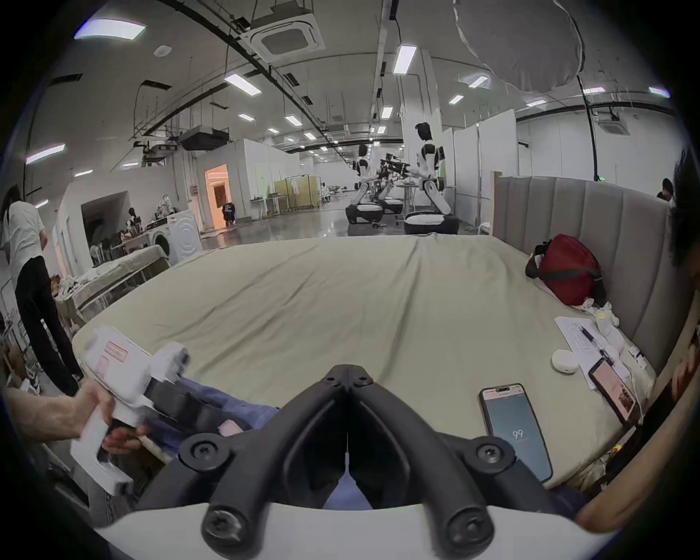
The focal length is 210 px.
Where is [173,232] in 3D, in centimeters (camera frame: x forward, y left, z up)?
(204.4, 234.6, 64.1)

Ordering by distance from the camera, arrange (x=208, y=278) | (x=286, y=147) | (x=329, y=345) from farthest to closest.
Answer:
(x=286, y=147), (x=208, y=278), (x=329, y=345)

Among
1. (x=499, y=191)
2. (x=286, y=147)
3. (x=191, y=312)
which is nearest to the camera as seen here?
(x=191, y=312)

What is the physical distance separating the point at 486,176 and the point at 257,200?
684.9 centimetres

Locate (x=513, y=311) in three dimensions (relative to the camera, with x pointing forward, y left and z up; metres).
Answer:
(0.386, -0.386, -0.075)

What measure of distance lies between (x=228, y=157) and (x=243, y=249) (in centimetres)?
713.2

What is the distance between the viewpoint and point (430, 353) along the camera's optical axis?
1.059 feet

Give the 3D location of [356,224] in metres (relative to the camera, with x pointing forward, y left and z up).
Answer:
(4.028, -0.131, 1.115)

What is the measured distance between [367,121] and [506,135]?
678.7cm

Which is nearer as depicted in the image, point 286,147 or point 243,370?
point 243,370

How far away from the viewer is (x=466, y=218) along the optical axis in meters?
3.26

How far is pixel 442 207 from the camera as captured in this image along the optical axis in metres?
2.36

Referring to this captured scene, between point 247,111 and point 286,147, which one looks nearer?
point 247,111

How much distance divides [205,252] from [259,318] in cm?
116.8

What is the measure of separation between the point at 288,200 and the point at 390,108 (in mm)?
4960

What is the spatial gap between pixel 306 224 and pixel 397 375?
489.8 centimetres

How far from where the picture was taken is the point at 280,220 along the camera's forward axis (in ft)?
20.06

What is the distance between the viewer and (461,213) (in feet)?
11.34

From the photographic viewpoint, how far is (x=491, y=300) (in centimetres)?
44.0

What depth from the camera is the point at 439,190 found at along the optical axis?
232.8 centimetres

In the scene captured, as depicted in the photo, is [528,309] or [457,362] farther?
[528,309]

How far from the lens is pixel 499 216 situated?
2.935ft

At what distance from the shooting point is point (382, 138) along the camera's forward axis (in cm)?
676.7
